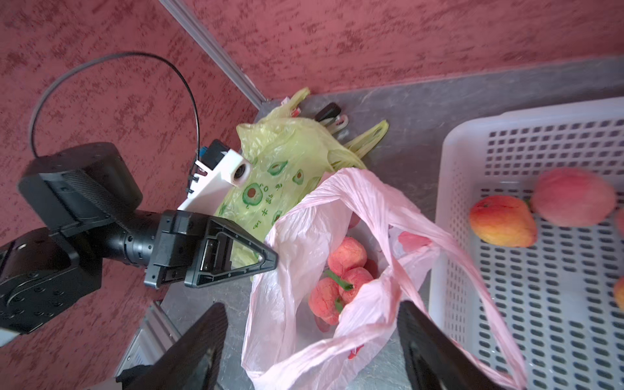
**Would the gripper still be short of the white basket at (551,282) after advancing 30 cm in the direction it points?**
No

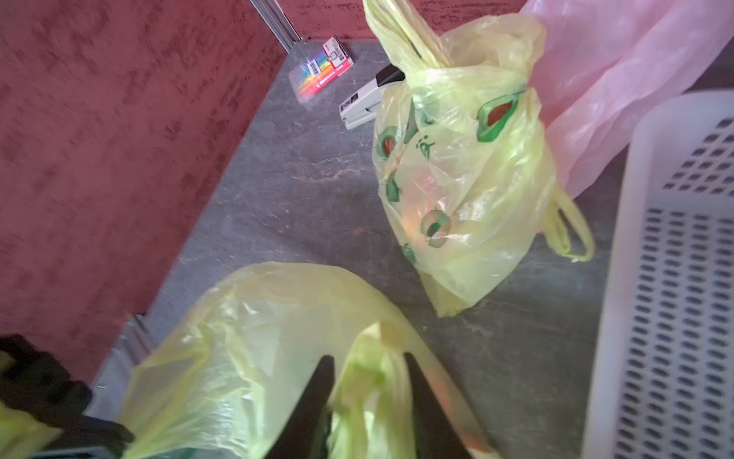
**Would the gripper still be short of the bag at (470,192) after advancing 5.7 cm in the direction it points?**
Yes

